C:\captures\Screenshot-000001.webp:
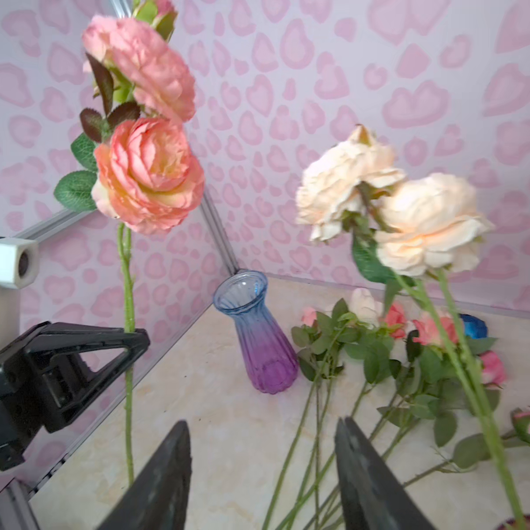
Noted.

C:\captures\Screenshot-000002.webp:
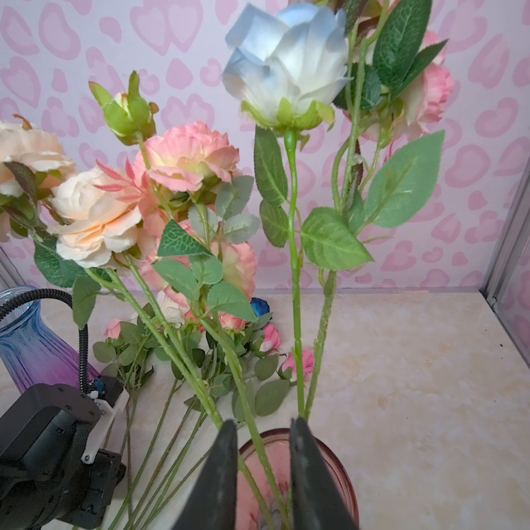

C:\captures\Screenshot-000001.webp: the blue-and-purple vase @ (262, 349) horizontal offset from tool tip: 0.007 m to the right
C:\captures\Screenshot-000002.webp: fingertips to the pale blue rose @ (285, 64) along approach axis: 0.116 m
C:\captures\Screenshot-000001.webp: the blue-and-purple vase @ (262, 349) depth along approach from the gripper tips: 0.353 m
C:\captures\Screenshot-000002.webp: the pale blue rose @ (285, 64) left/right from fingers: 0.014 m to the right
